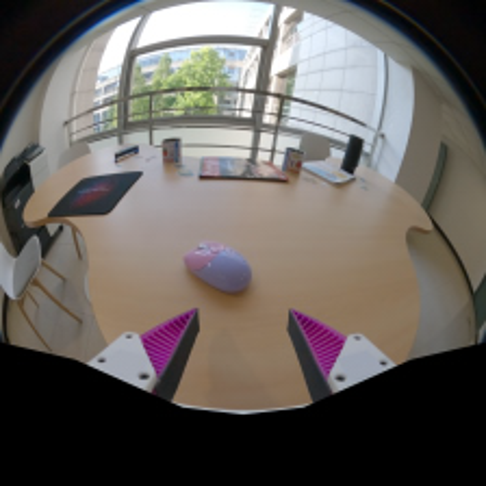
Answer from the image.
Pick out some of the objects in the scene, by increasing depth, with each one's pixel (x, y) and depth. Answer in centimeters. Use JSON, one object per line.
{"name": "purple pink computer mouse", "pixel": [220, 265], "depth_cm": 24.2}
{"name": "black mouse pad", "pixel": [98, 194], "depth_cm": 40.9}
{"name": "white tray", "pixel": [324, 170], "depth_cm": 72.1}
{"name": "white chair", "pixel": [315, 146], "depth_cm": 142.5}

